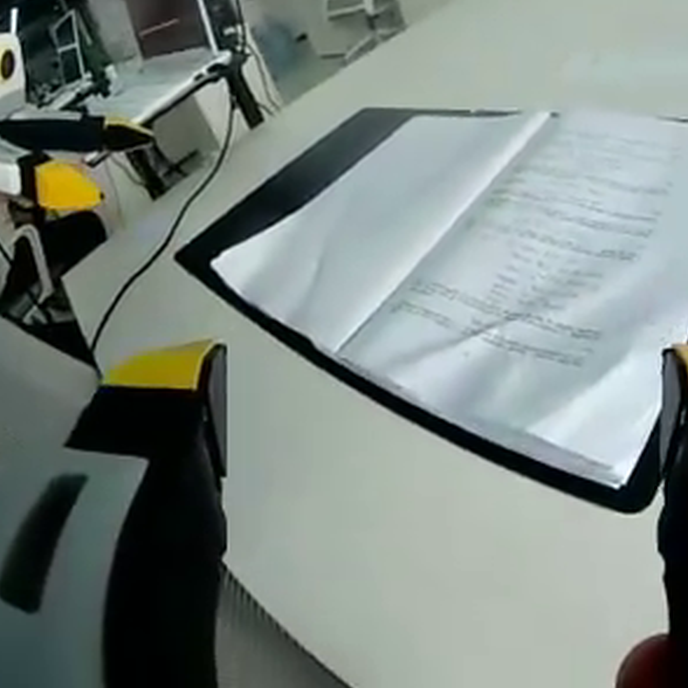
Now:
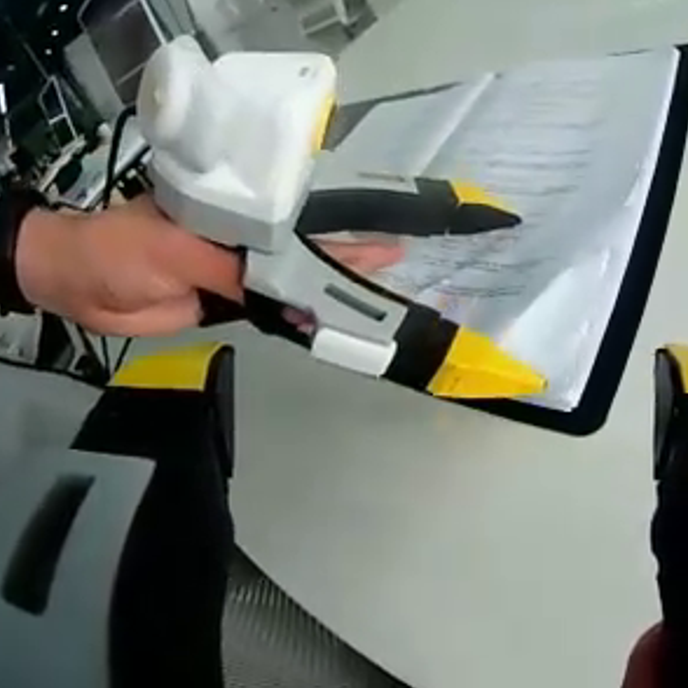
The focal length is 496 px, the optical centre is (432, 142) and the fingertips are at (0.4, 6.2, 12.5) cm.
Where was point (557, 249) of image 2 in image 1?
[617, 320]
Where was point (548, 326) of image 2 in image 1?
[608, 408]
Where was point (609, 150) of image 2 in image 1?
[672, 223]
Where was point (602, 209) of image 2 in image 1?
[664, 285]
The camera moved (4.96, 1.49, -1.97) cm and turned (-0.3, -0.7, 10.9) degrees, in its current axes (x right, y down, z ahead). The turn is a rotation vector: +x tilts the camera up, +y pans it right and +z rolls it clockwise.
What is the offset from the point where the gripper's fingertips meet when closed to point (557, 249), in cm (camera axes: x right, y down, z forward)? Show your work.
Match in image 1: (617, 320)
Lens distortion: too large to triangulate
Estimated depth: about 25.5 cm
Right of the camera: about 6.7 cm
Down from the camera: about 5.8 cm
Offset = (right, down, depth) - fingertips = (6.7, 5.8, 25.5) - (0.4, 6.2, 12.5) = (6.3, -0.4, 13.0) cm
Would the fingertips close on that exact spot? no
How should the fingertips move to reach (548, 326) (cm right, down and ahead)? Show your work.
Match in image 1: (608, 408)
Lens distortion: too large to triangulate
Estimated depth: about 21.4 cm
Right of the camera: about 5.4 cm
Down from the camera: about 8.5 cm
Offset = (right, down, depth) - fingertips = (5.4, 8.5, 21.4) - (0.4, 6.2, 12.5) = (5.0, 2.3, 8.9) cm
Would the fingertips close on that exact spot? no
